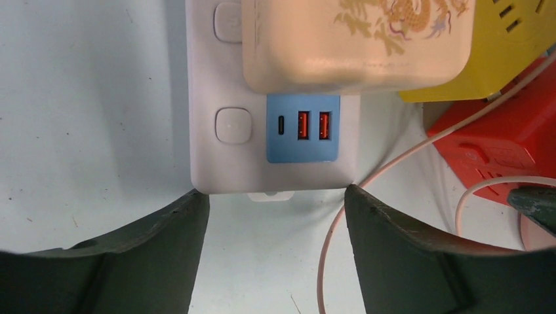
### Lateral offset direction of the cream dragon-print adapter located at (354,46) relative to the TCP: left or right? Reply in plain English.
I'm going with right.

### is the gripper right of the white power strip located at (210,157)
yep

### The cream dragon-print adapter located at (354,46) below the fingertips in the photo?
Nope.

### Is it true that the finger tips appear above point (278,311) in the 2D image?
Yep.

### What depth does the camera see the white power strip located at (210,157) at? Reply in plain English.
About 4.6 inches from the camera.

